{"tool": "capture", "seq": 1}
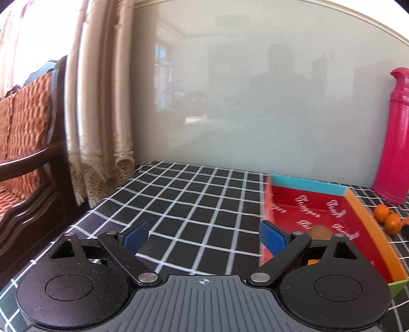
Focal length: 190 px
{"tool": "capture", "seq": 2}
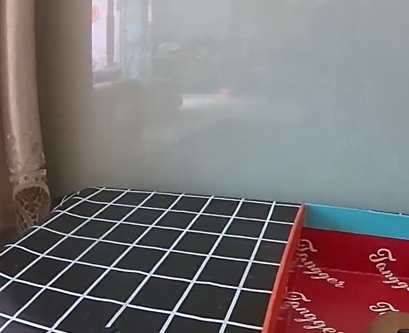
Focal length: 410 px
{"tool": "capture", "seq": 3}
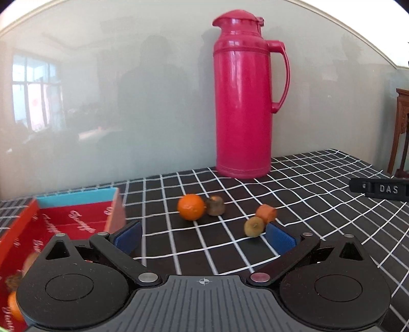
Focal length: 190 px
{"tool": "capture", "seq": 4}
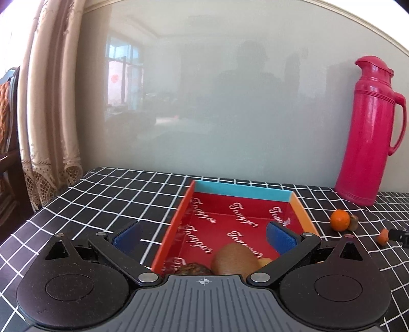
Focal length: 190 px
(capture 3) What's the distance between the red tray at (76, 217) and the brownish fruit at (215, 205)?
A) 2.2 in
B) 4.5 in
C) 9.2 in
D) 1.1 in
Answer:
C
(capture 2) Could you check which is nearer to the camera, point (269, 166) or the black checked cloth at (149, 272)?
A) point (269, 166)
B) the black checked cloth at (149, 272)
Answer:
B
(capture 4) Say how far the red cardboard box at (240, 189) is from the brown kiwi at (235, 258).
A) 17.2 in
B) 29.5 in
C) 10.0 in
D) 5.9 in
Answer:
D
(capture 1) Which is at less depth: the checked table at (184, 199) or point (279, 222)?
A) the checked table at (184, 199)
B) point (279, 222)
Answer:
B
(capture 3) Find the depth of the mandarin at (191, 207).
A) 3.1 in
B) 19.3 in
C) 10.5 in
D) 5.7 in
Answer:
C
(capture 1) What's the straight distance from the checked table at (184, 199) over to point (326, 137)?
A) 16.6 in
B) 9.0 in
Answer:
A
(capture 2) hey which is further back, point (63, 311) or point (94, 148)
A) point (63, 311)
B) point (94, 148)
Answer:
B
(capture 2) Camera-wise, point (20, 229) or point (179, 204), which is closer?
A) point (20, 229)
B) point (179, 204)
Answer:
B
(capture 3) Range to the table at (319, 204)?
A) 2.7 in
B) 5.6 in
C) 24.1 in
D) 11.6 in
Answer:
D
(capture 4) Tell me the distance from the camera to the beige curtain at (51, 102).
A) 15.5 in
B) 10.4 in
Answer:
A
